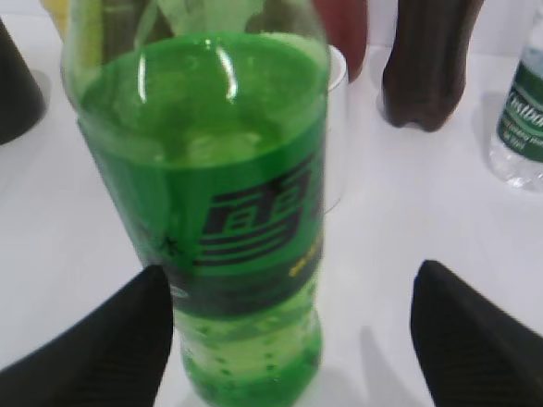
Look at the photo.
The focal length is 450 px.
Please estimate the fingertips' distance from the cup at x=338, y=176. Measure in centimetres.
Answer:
12.6
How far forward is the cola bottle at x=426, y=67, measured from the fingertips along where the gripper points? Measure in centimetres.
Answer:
17.5
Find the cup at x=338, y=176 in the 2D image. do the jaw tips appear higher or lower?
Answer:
lower
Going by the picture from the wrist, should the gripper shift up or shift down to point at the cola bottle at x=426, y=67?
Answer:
up
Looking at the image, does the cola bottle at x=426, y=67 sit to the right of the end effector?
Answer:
yes
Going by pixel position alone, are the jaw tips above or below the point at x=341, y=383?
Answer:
above
